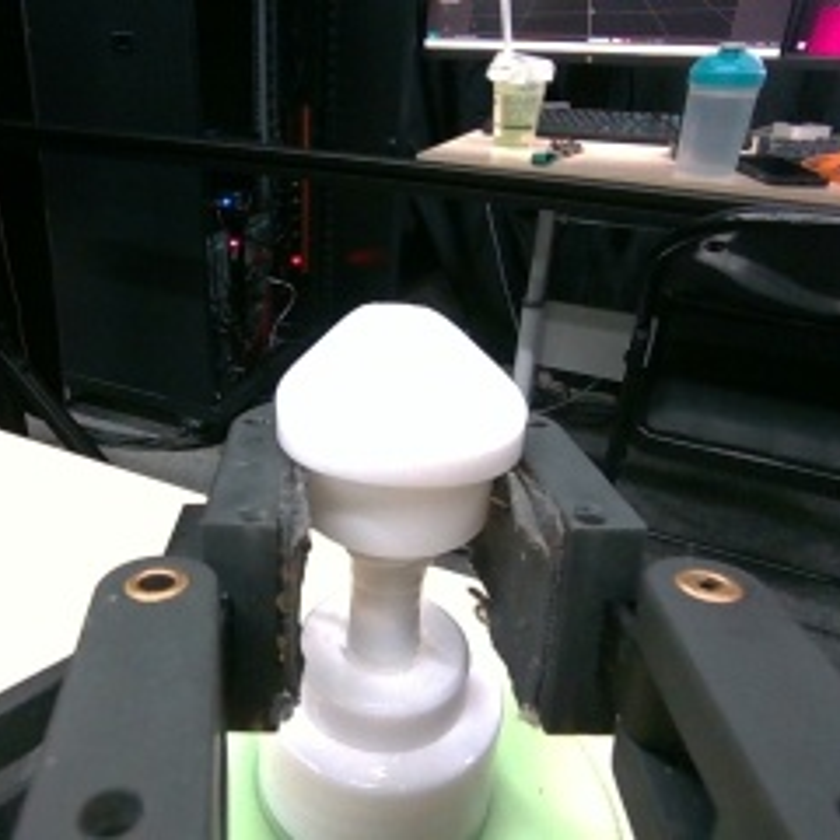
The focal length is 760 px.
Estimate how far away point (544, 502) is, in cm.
8.3
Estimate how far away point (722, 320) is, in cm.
117.5
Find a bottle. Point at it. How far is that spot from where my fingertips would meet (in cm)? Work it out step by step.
Where the fingertips would meet: pixel (384, 464), depth ≈ 11.2 cm
Bottle: pixel (726, 78), depth ≈ 94.5 cm
Forward = object depth - fingertip depth = 94.5 - 11.2 = 83.3 cm
Right of the fingertips ≈ 49.5 cm
Down from the fingertips ≈ -43.3 cm
Distance = √(forward² + right² + down²) = √(83.3² + 49.5² + (-43.3)²) = 106.1 cm
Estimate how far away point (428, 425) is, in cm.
8.8
